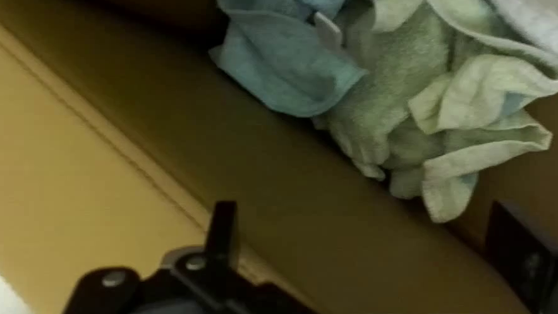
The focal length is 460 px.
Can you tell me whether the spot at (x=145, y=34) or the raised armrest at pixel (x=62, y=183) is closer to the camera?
the raised armrest at pixel (x=62, y=183)
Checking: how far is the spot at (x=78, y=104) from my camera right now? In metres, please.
0.181 metres
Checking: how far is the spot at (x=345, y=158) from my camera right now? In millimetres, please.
370 millimetres
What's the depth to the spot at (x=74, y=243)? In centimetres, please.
18.6 centimetres
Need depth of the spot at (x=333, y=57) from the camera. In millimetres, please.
313 millimetres
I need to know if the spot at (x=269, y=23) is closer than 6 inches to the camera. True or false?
false
